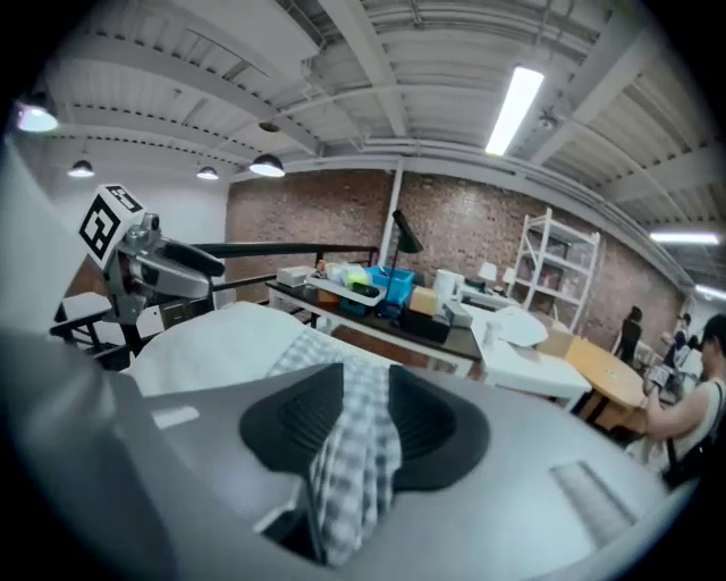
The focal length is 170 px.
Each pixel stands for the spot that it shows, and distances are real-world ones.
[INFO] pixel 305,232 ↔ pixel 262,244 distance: 2.87 m
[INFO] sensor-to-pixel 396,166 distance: 2.59 m
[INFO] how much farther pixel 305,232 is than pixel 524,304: 1.93 m
